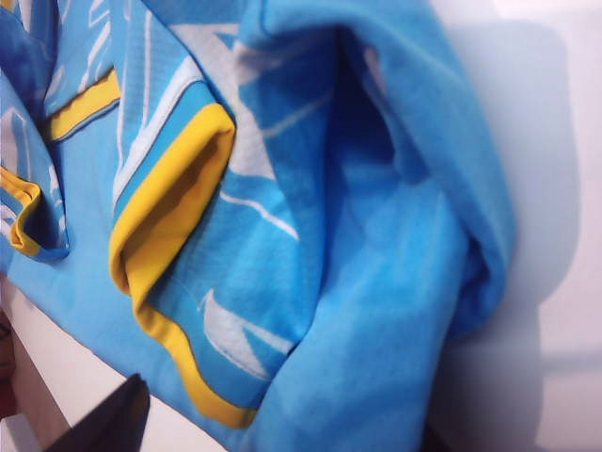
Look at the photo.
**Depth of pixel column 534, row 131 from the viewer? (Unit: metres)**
approximately 0.087 m

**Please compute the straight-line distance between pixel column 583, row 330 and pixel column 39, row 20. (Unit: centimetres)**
approximately 34.9 cm

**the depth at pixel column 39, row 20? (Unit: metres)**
approximately 0.288 m

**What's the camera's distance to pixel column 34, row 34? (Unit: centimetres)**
approximately 29.2 cm

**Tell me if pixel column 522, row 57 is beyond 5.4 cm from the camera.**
yes

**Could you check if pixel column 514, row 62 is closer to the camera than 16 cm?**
yes

